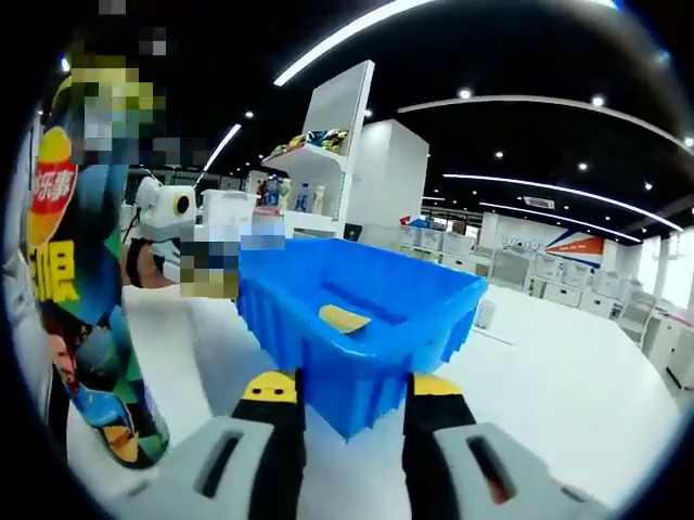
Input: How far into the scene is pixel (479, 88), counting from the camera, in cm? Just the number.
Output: 187
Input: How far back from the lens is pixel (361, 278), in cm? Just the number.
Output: 27
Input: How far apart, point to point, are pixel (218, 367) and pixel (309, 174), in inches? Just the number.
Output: 56
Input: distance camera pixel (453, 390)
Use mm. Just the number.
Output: 78
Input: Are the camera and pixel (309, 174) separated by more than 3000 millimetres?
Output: no
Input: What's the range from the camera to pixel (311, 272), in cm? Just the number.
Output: 30
